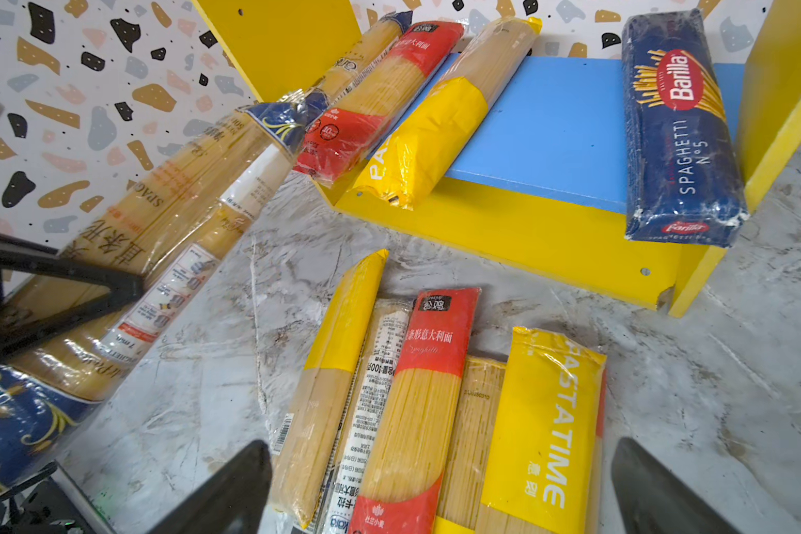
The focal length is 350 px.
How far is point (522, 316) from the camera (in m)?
0.408
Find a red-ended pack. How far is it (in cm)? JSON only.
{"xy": [351, 127], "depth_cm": 38.1}
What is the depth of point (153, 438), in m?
0.434
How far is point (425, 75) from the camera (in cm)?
43.8
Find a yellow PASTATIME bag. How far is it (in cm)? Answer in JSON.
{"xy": [413, 159], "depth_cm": 32.3}
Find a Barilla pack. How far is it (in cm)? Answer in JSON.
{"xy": [685, 202], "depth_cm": 22.8}
